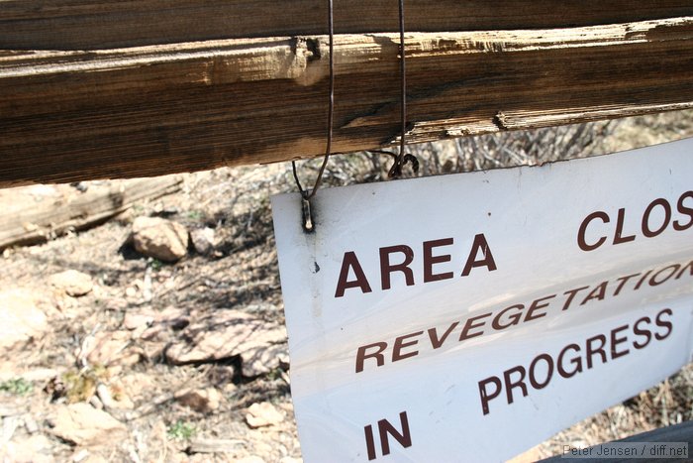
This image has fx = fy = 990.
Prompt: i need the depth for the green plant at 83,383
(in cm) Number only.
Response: 332.6

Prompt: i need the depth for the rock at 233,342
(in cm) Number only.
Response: 344.9

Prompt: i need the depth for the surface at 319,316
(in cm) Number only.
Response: 203.7

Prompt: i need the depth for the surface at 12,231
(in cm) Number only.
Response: 401.1

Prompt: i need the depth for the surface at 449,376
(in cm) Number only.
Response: 216.4

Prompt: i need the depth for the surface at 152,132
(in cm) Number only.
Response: 188.1

